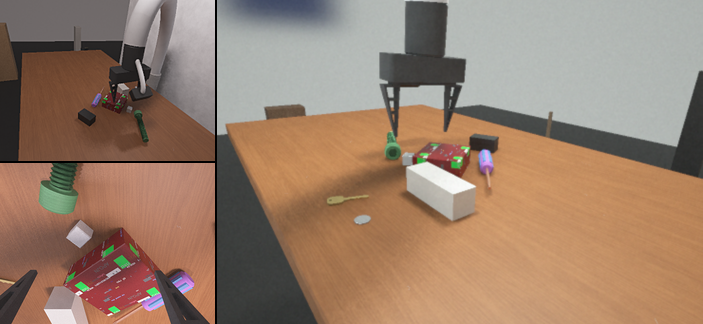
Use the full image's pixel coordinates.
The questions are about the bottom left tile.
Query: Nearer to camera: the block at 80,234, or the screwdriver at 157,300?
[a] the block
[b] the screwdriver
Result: a
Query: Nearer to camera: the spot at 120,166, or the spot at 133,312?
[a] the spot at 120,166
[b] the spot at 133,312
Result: a
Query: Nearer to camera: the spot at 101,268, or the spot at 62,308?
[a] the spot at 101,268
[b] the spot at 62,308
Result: a
